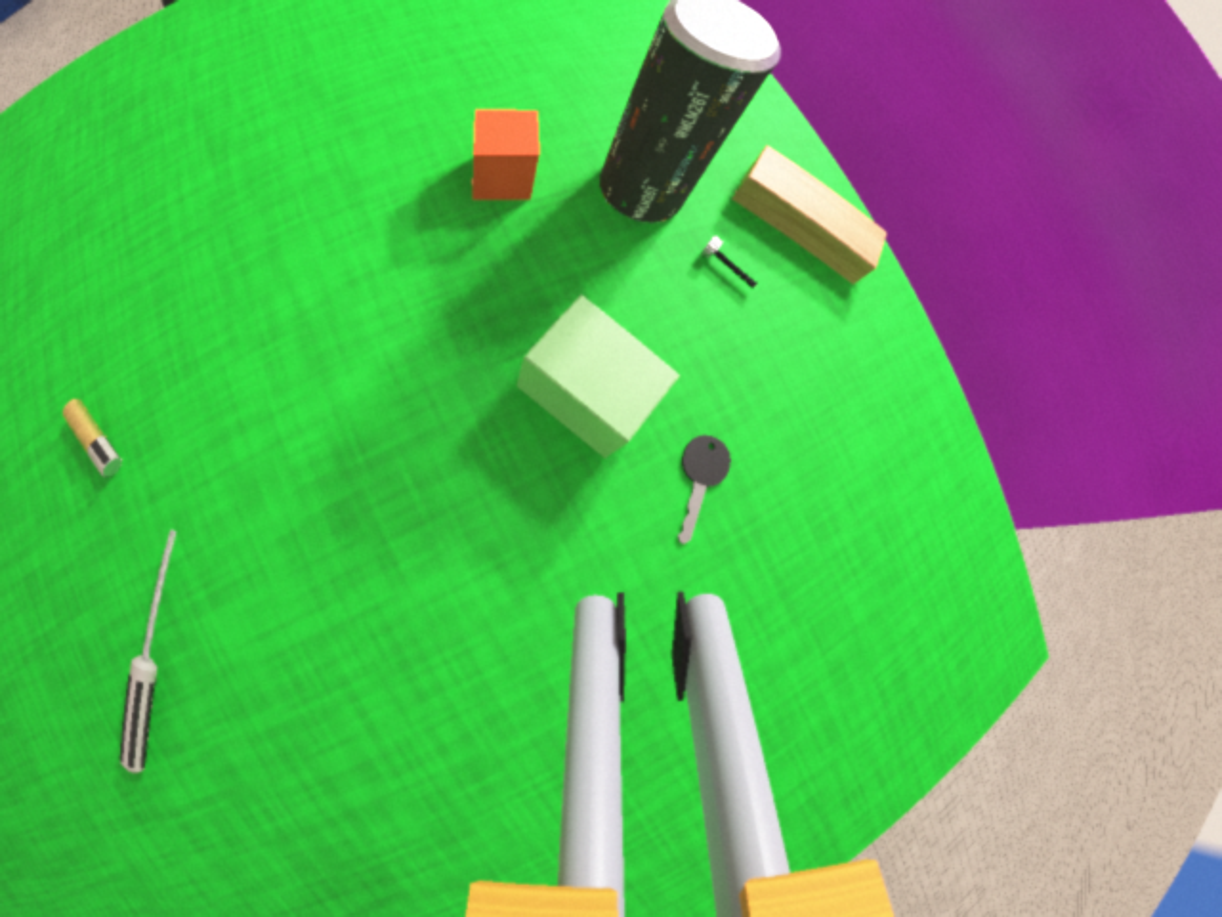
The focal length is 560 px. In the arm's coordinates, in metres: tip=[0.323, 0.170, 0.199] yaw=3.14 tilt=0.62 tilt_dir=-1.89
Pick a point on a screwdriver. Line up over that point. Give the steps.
Screwdriver: at (142, 686)
Spot straight below the gripper: (563, 582)
Gap right in the image ≈ -0.221 m
Gap up in the image ≈ -0.063 m
Image right, in the arm's axes = (cos(yaw), sin(yaw)) = (cos(3.14), sin(3.14)) = (-1.000, 0.002)
Image up, in the arm's axes = (-sin(yaw), cos(yaw)) = (-0.002, -1.000)
Move = gap right × image right + gap up × image up = -0.221 × (-1.000, 0.002) + (-0.063) × (-0.002, -1.000) = (0.221, 0.063) m
New position = tip + move = (0.323, 0.170) + (0.221, 0.063) = (0.544, 0.233) m
Length of the move = √(0.221² + 0.063²) = 0.230 m
Lined up to begin with (within 0.02 m)? 0.230 ≥ 0.02, so no
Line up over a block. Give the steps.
Block: at (594, 377)
Spot straight below the gripper: (563, 582)
Gap right in the image ≈ 0.006 m
Gap up in the image ≈ 0.089 m
Image right, in the arm's axes = (cos(yaw), sin(yaw)) = (cos(3.14), sin(3.14)) = (-1.000, 0.002)
Image up, in the arm's axes = (-sin(yaw), cos(yaw)) = (-0.002, -1.000)
Move = gap right × image right + gap up × image up = 0.006 × (-1.000, 0.002) + 0.089 × (-0.002, -1.000) = (-0.006, -0.089) m
New position = tip + move = (0.323, 0.170) + (-0.006, -0.089) = (0.317, 0.081) m
Length of the move = √((-0.006)² + (-0.089)²) = 0.089 m
Lined up to begin with (within 0.02 m)? 0.089 ≥ 0.02, so no
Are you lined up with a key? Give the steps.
Key: at (701, 474)
Spot straight below the gripper: (563, 582)
Gap right in the image ≈ 0.071 m
Gap up in the image ≈ 0.054 m
Image right, in the arm's axes = (cos(yaw), sin(yaw)) = (cos(3.14), sin(3.14)) = (-1.000, 0.002)
Image up, in the arm's axes = (-sin(yaw), cos(yaw)) = (-0.002, -1.000)
Move = gap right × image right + gap up × image up = 0.071 × (-1.000, 0.002) + 0.054 × (-0.002, -1.000) = (-0.071, -0.054) m
New position = tip + move = (0.323, 0.170) + (-0.071, -0.054) = (0.252, 0.116) m
Length of the move = √((-0.071)² + (-0.054)²) = 0.089 m
Lined up (within 0.02 m)? 0.089 ≥ 0.02, so no
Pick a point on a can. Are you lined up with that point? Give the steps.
Can: at (684, 104)
Spot straight below the gripper: (563, 582)
Gap right in the image ≈ 0.033 m
Gap up in the image ≈ 0.200 m
Image right, in the arm's axes = (cos(yaw), sin(yaw)) = (cos(3.14), sin(3.14)) = (-1.000, 0.002)
Image up, in the arm's axes = (-sin(yaw), cos(yaw)) = (-0.002, -1.000)
Move = gap right × image right + gap up × image up = 0.033 × (-1.000, 0.002) + 0.200 × (-0.002, -1.000) = (-0.033, -0.200) m
New position = tip + move = (0.323, 0.170) + (-0.033, -0.200) = (0.290, -0.030) m
Length of the move = √((-0.033)² + (-0.200)²) = 0.203 m
Lined up (within 0.02 m)? 0.203 ≥ 0.02, so no
